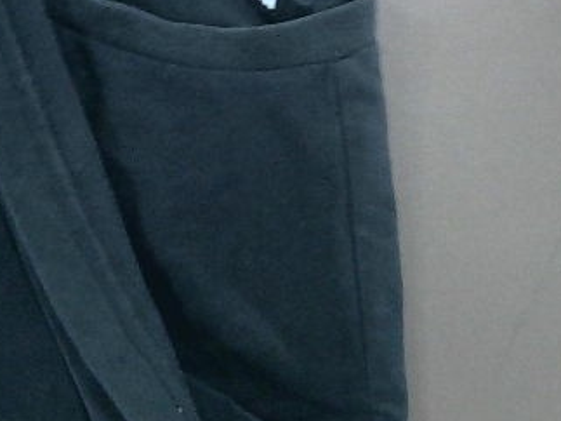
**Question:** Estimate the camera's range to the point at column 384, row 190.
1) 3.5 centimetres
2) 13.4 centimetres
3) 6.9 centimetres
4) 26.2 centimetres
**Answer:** 4

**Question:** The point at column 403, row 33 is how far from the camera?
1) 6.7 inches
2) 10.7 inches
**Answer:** 2

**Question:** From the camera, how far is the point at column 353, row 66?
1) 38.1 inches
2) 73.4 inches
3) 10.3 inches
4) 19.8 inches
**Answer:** 3

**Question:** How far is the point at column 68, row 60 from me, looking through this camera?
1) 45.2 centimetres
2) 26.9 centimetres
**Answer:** 2

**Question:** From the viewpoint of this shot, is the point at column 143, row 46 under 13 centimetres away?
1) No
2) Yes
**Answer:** 1

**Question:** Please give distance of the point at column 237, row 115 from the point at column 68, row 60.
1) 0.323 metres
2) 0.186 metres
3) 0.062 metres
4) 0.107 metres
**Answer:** 3

